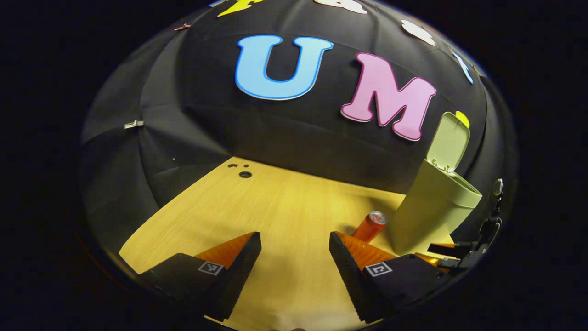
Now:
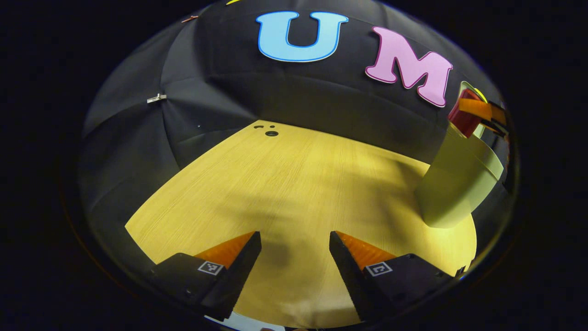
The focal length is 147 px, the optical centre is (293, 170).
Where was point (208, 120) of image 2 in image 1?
[183, 153]
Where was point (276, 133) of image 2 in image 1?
[250, 174]
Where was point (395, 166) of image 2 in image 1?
[367, 202]
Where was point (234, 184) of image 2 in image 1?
[211, 232]
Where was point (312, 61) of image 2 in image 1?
[287, 99]
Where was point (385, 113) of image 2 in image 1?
[358, 152]
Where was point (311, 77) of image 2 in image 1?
[286, 116]
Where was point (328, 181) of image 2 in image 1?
[300, 227]
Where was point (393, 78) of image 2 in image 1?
[369, 116]
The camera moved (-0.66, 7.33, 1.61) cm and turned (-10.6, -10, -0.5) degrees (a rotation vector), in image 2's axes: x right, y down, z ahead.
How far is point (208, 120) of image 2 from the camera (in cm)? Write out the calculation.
In image 1: (183, 153)
Lens distortion: too large to triangulate
Depth ≈ 59.0 cm
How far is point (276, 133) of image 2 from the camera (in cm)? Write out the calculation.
In image 1: (250, 174)
Lens distortion: too large to triangulate
Depth ≈ 59.3 cm
